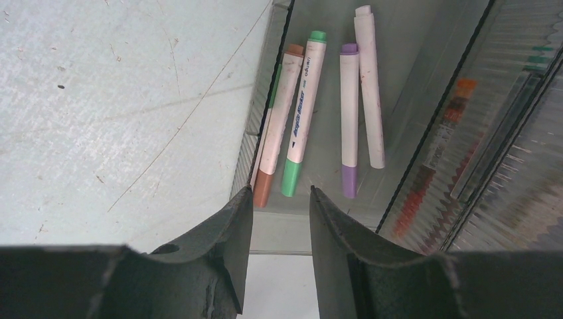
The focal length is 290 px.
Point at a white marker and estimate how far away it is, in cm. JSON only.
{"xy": [348, 53], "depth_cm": 19.5}
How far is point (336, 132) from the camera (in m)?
0.234
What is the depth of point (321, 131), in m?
0.231
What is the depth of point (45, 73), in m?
0.170
